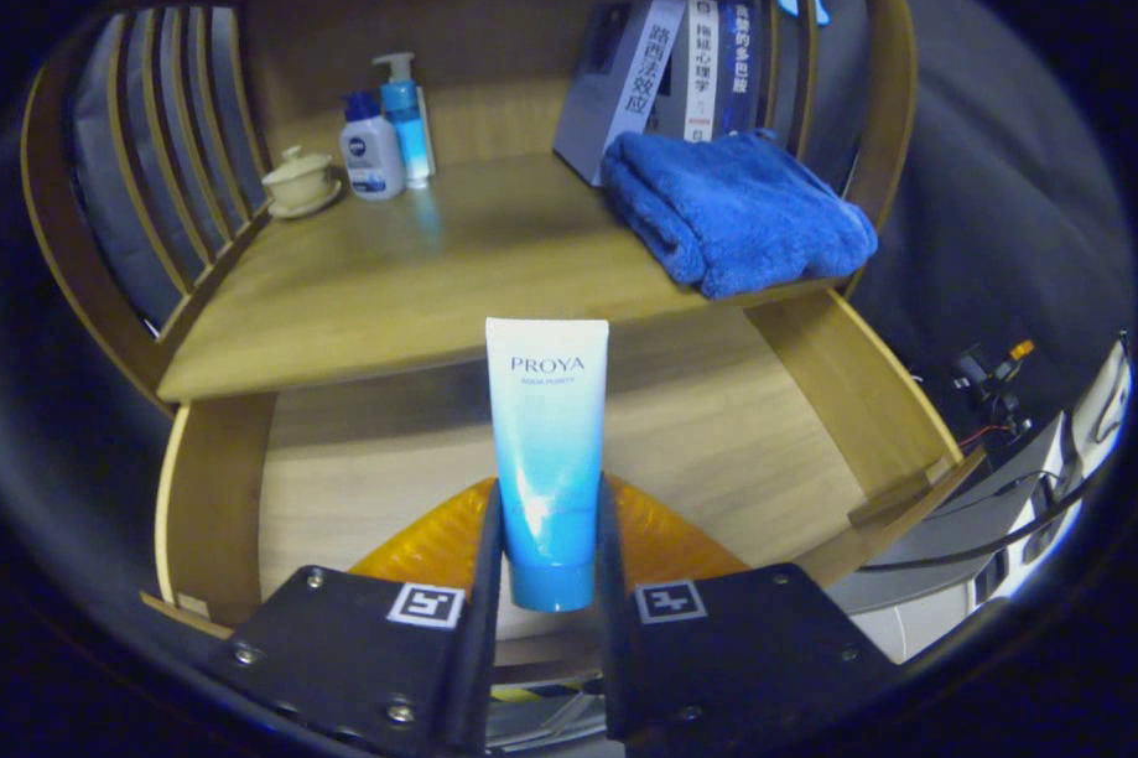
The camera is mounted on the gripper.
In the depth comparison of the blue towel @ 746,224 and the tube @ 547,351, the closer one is the tube.
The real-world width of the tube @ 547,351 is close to 3.2 centimetres.
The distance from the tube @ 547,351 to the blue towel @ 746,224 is 17.0 centimetres.
